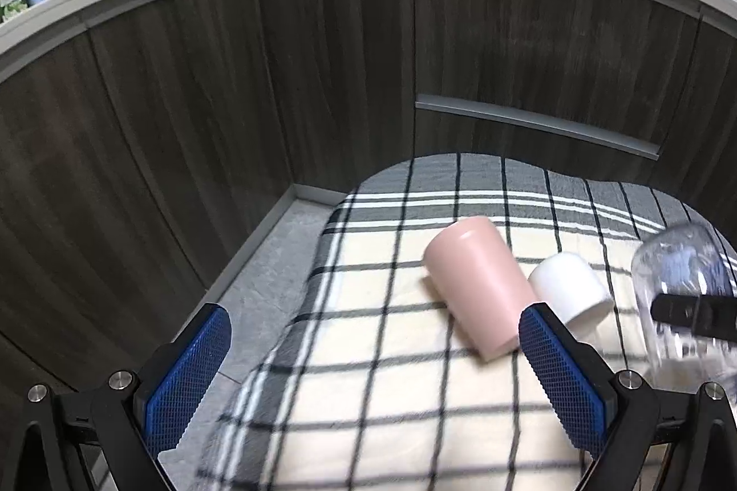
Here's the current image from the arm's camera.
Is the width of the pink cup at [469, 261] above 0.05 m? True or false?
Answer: True.
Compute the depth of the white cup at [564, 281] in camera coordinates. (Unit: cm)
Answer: That's 24.9 cm.
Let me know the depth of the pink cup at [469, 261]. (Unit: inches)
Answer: Roughly 10.5 in.
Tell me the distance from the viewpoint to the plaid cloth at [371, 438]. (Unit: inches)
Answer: 8.6 in from the camera.
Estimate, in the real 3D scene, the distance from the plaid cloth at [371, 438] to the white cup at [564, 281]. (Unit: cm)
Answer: ~19.4 cm
